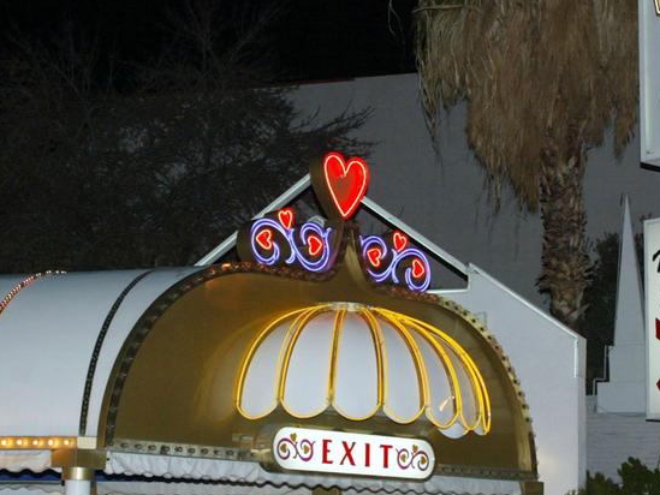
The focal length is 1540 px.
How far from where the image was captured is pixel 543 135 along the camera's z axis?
2228 cm

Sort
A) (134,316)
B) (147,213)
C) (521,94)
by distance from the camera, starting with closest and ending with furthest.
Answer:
(134,316) < (521,94) < (147,213)

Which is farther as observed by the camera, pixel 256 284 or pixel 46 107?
pixel 46 107

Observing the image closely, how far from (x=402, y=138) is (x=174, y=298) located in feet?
88.9

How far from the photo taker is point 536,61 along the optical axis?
71.9ft

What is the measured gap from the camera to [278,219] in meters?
16.8

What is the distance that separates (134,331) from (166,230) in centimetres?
2142

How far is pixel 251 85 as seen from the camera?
37240 mm

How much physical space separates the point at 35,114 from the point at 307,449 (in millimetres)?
22879

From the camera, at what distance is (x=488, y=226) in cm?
4086

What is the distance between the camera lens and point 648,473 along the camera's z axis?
2145 cm

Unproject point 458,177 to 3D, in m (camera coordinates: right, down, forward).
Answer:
(3.42, -1.87, 41.36)

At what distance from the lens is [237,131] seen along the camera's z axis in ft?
121

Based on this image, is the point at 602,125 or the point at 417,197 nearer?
the point at 602,125

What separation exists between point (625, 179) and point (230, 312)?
85.4 feet

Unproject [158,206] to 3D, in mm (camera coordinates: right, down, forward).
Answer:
(-4023, -971, 36019)

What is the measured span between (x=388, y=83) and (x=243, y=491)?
22.0 m

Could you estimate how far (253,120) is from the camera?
1460 inches

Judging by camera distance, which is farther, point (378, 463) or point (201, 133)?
point (201, 133)

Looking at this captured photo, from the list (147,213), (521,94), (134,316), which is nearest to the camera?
(134,316)

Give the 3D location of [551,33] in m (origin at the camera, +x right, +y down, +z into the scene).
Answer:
(3.09, -3.00, 21.88)

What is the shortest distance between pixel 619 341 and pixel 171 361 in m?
13.4

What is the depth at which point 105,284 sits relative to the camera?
1544 cm
